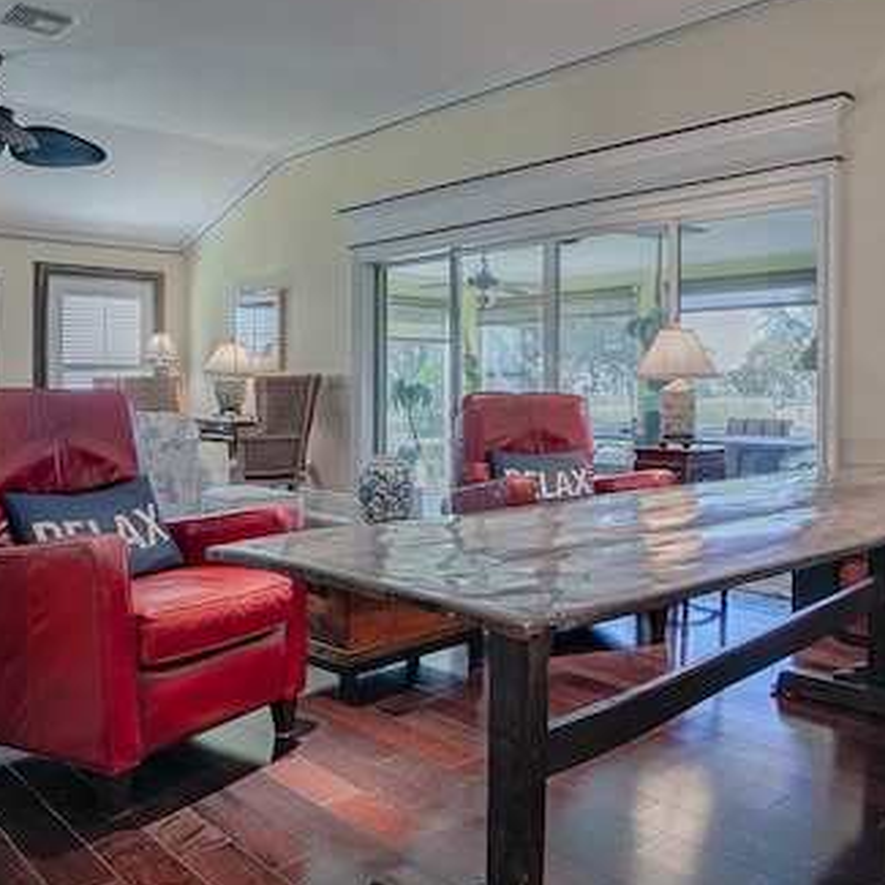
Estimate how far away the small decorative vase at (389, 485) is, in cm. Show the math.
Opposite edges: (385, 455), (385, 522)
True size ≈ 24.7 cm
Apparent size = 522 - 455 = 67 px
Focal length ≈ 920 px
Depth = focal length · true size / apparent size = 920 · 24.7 / 67 = 339.2 cm
